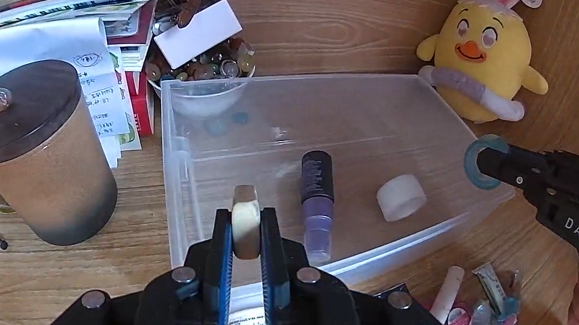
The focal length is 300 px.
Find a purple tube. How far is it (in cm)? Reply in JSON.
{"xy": [315, 163], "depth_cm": 22.9}
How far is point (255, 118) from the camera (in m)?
0.267
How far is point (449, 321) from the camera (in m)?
0.151
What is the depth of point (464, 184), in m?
0.223
